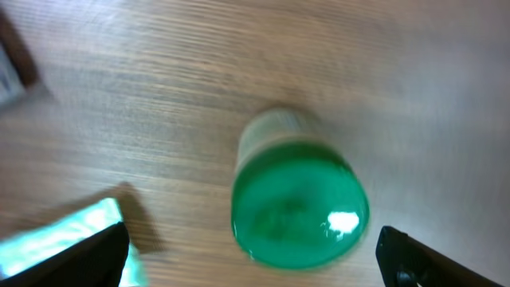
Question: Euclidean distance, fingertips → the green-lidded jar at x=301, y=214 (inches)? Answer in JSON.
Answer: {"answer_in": 1.1}

